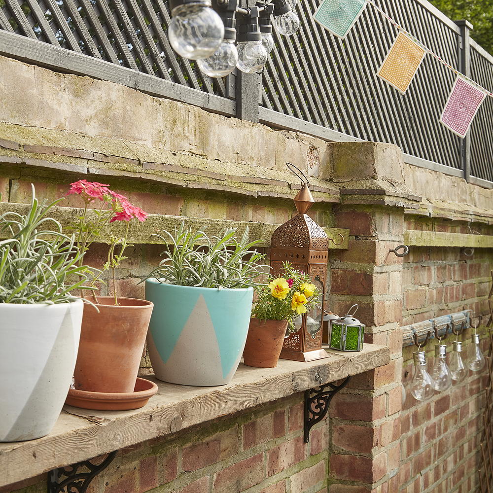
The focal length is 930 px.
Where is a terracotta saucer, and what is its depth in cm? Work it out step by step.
Position in the image: (113, 398)
Endpoints: (65, 403), (157, 391)
Apparent span = √((157 - 65)² + (403 - 391)²) = 93 px
Actual span ≈ 15.3 cm
Distance = focal length × actual span / apparent span = 930 × 15.3 / 93 = 153.0 cm
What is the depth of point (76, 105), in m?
1.741
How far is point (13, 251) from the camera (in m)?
1.424
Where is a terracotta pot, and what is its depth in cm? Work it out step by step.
Position in the image: (111, 344)
Endpoints: (95, 391), (128, 298)
Apparent span = √((128 - 95)² + (391 - 298)²) = 99 px
Actual span ≈ 16.3 cm
Distance = focal length × actual span / apparent span = 930 × 16.3 / 99 = 153.1 cm
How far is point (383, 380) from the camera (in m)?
2.393
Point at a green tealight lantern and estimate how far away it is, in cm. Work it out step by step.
Position in the image: (346, 333)
Endpoints: (341, 350), (355, 304)
Apparent span = √((355 - 341)² + (350 - 304)²) = 48 px
Actual span ≈ 11.1 cm
Distance = focal length × actual span / apparent span = 930 × 11.1 / 48 = 215.1 cm
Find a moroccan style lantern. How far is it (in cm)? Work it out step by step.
Position in the image: (306, 260)
Endpoints: (301, 183), (306, 361)
Apparent span = √((306 - 301)² + (361 - 183)²) = 178 px
Actual span ≈ 38.6 cm
Distance = focal length × actual span / apparent span = 930 × 38.6 / 178 = 201.7 cm
